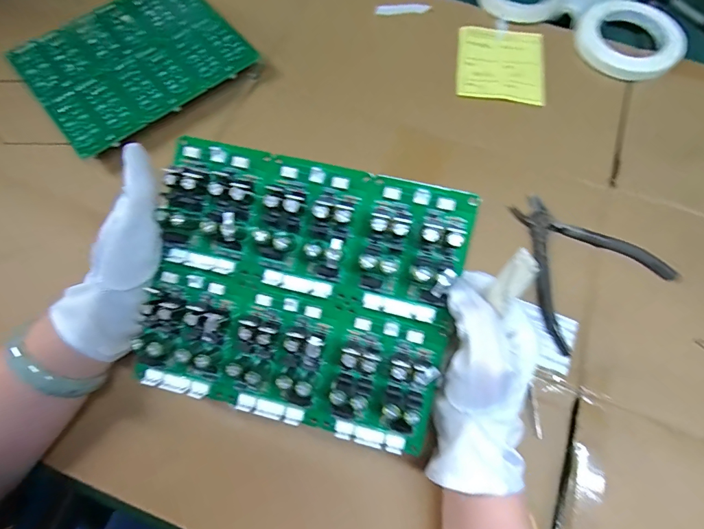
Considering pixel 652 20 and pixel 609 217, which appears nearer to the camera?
pixel 609 217

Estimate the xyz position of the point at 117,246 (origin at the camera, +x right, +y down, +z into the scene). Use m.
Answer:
(-0.152, -0.012, 0.253)

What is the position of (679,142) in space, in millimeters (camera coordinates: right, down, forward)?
(348, -129, 414)

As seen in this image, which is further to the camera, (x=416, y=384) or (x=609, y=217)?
(x=609, y=217)

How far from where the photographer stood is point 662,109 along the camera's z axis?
0.428 m

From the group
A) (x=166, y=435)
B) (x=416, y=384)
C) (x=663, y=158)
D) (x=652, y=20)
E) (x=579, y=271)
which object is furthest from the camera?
(x=652, y=20)

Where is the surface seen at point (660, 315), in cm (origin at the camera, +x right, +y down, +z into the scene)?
(27.9, 4.6, 35.4)

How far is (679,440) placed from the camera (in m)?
0.307

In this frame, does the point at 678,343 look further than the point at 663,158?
No

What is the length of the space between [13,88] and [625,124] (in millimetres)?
650

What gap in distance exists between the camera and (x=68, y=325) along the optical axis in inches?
10.29

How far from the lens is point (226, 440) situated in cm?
32.1

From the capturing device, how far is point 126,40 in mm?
422

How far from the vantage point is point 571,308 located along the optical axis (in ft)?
1.173

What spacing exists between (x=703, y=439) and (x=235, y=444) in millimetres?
372

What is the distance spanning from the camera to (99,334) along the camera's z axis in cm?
26.9

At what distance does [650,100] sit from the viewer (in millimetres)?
432

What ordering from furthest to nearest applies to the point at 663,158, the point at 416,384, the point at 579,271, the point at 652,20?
the point at 652,20
the point at 663,158
the point at 579,271
the point at 416,384

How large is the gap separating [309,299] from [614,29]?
0.510m

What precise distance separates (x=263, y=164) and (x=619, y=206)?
354 mm

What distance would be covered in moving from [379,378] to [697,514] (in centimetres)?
26.1

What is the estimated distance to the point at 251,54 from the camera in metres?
0.432

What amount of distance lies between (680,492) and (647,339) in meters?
0.118
